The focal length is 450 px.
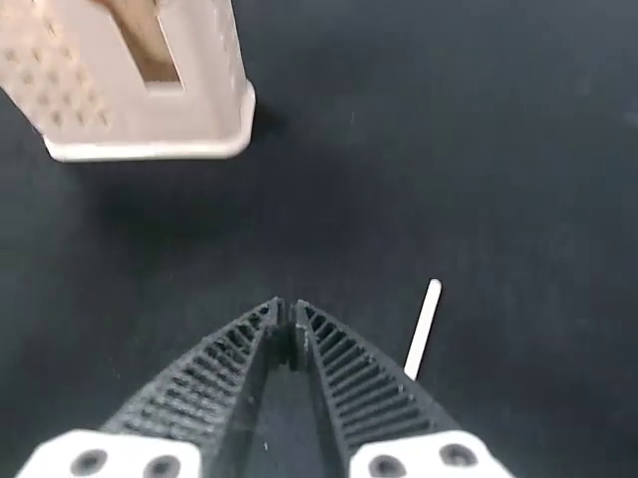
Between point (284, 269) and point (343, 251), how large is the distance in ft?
0.11

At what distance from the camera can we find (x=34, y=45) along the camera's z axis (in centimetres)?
23.7

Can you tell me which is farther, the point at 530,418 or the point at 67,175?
the point at 67,175

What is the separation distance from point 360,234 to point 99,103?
0.17 m

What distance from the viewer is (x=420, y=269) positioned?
0.24 metres

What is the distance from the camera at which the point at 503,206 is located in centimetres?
25.0

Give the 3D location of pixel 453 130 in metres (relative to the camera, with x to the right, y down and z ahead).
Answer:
(0.085, -0.062, 0.277)

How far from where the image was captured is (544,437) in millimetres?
198

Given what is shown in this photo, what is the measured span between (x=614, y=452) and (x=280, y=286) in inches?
6.59

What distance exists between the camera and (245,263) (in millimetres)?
247

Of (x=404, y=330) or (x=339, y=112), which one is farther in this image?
(x=339, y=112)

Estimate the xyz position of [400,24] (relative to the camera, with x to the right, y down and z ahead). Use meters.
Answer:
(0.062, -0.148, 0.323)

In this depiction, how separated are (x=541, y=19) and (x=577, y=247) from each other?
17.5 centimetres

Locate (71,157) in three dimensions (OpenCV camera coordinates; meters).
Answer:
(-0.156, -0.048, 0.293)

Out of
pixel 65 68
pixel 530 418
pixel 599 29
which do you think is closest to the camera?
pixel 530 418

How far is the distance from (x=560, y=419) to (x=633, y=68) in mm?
227

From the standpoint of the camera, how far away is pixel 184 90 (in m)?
0.27

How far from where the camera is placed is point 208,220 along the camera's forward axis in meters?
0.26

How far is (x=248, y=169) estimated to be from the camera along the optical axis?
0.28m

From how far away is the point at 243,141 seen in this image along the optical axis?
0.944 feet

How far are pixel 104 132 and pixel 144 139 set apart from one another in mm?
25

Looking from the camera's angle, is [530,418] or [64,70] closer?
[530,418]

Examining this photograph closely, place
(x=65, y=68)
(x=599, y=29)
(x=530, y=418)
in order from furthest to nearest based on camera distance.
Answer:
(x=599, y=29) → (x=65, y=68) → (x=530, y=418)
